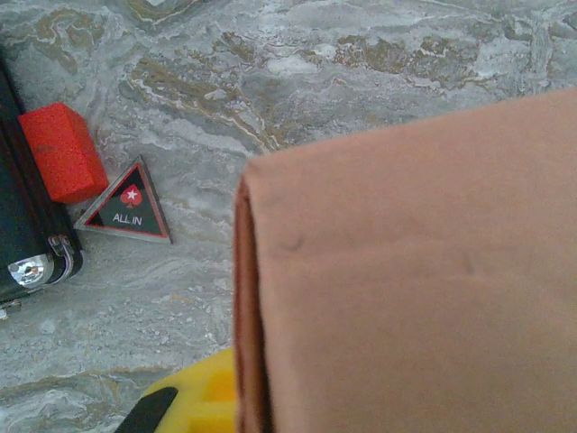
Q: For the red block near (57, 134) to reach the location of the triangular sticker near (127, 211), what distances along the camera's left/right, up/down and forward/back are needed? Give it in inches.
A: Right by 1.4 inches, then down by 2.0 inches, then forward by 0.9 inches
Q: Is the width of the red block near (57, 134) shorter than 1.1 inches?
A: No
